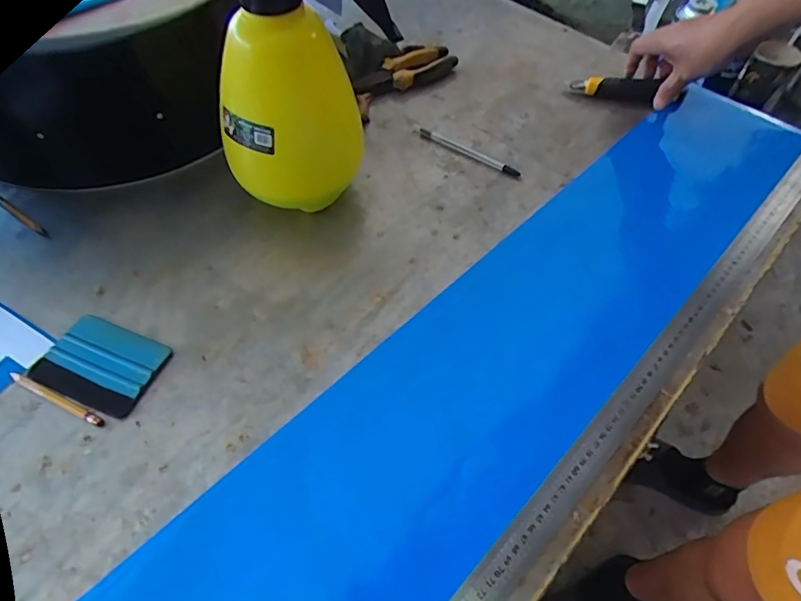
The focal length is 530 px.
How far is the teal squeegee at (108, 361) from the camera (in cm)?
46.2
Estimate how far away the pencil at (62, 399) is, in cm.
44.0
